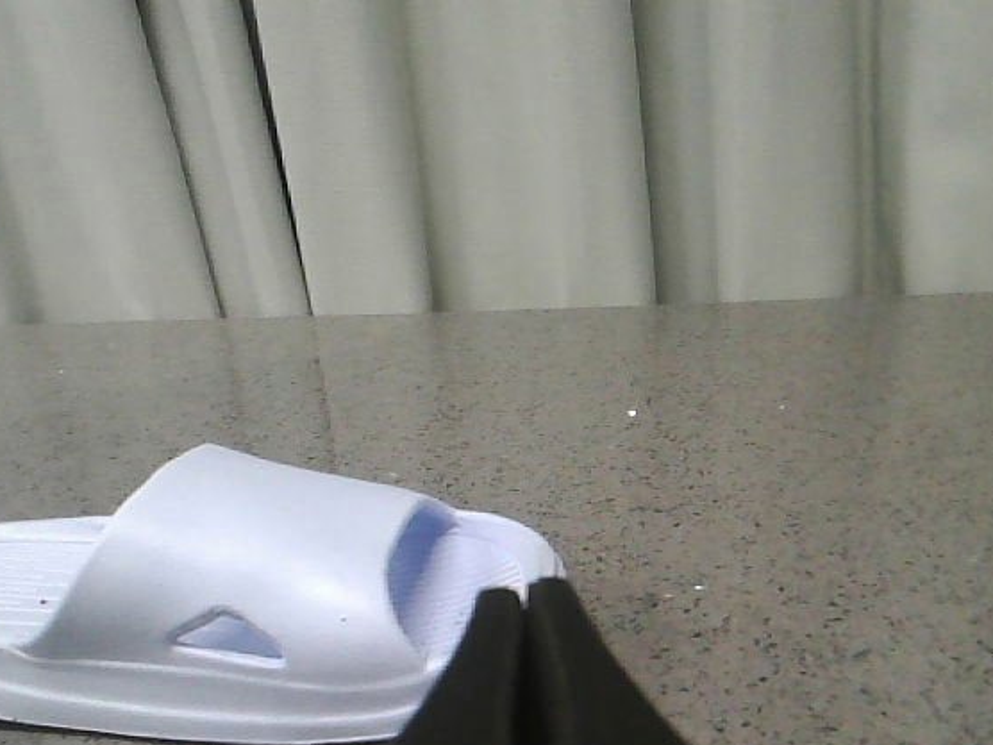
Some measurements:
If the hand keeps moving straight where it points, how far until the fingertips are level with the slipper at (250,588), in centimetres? 10.8cm
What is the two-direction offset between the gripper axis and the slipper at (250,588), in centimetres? left by 7.4cm / down by 5.8cm
